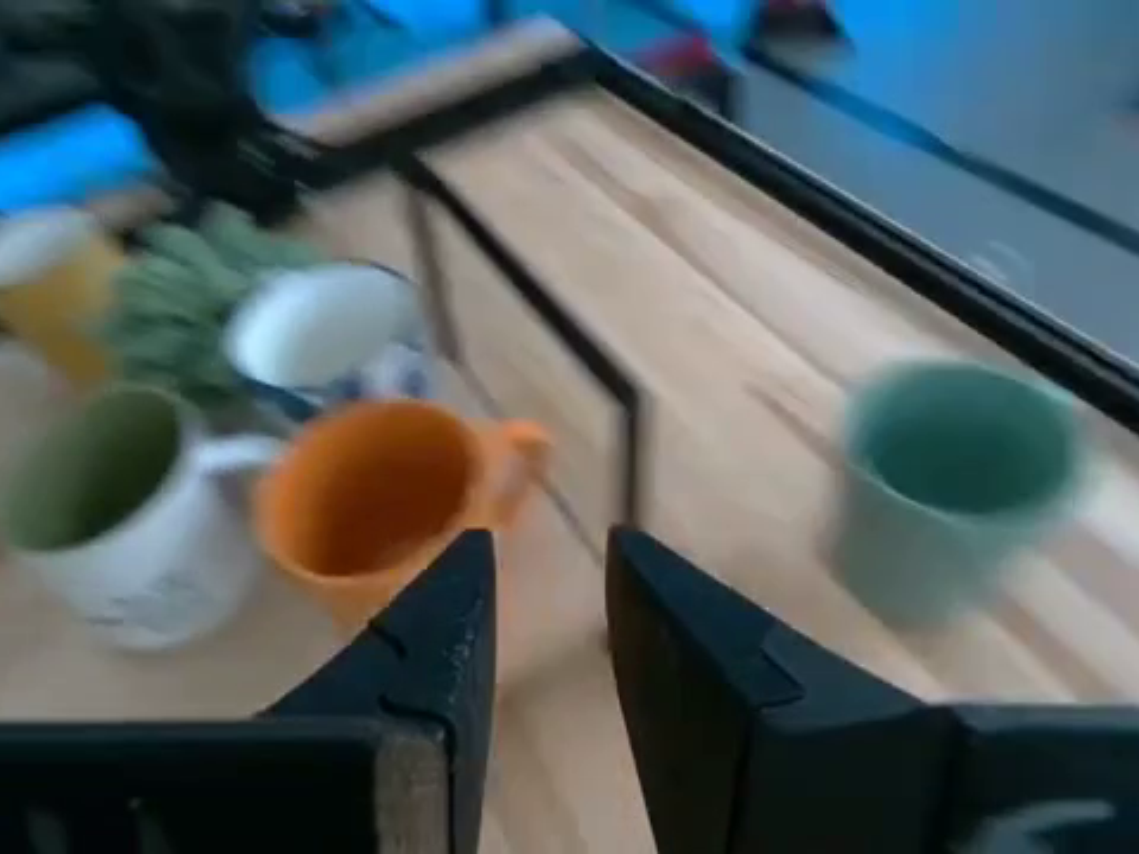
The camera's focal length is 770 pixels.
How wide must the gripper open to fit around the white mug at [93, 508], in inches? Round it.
5 in or so.
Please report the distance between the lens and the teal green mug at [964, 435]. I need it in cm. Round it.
Around 34 cm.
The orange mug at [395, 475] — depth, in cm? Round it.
Close to 33 cm.
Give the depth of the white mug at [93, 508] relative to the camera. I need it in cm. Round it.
37 cm.
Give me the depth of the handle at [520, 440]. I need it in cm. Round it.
I'd say 31 cm.
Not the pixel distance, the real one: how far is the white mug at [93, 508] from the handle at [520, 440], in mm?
I get 217 mm.
